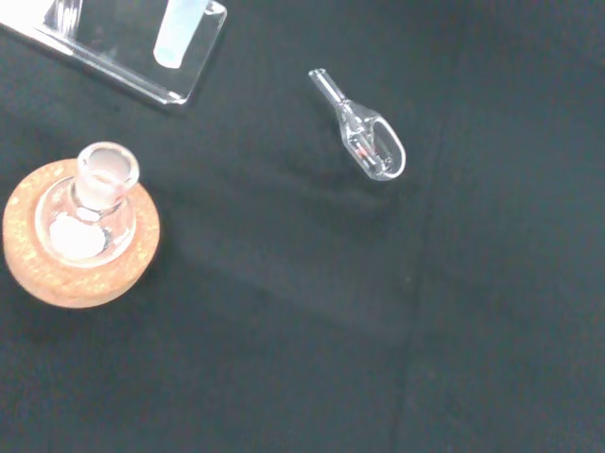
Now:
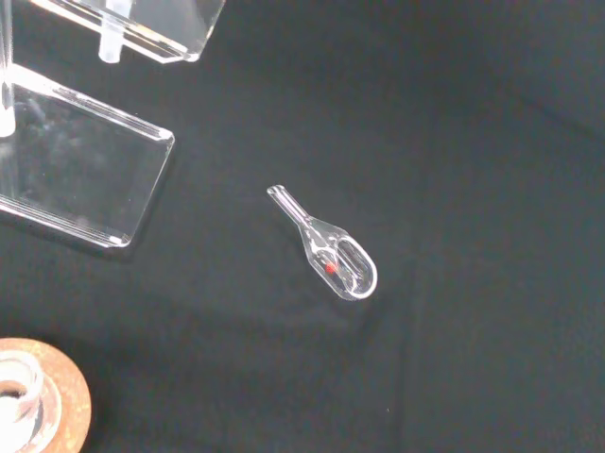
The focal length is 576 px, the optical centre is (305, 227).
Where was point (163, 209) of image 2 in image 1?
[215, 77]
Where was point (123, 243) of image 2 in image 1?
[180, 99]
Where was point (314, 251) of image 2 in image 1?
[348, 134]
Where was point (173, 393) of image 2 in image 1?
[223, 236]
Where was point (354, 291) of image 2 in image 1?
[384, 171]
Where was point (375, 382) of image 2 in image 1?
[398, 254]
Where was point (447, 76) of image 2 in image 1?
out of view
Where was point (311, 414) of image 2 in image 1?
[342, 272]
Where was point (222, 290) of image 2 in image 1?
[267, 156]
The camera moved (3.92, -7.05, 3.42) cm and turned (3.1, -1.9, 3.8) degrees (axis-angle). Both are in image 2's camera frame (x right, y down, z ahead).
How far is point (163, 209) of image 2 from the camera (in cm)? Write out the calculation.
In image 1: (215, 77)
Lens distortion: small
With the camera's turn undone = (215, 77) rotated by (-3.1, 1.9, -3.8) degrees = (227, 116)
Disparity in y = 116 - 209 = -93 px
Pixels from centre = 116 - 227 = -111 px
Depth = (focal length * move down - pixels from centre * move ahead) / disparity = (576 * (-7.05) - (-111) * 3.42) / (-93) = (-4060.8 - (-379.62)) / (-93) = -3681.18 / (-93) = 39.6 cm
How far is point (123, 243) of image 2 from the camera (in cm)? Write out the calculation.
In image 1: (180, 99)
Lens distortion: small
With the camera's turn undone = (180, 99) rotated by (-3.1, 1.9, -3.8) degrees = (194, 140)
Disparity in y = 140 - 243 = -103 px
Pixels from centre = 140 - 227 = -87 px
Depth = (focal length * move down - pixels from centre * move ahead) / disparity = (576 * (-7.05) - (-87) * 3.42) / (-103) = (-4060.8 - (-297.54)) / (-103) = -3763.26 / (-103) = 36.5 cm
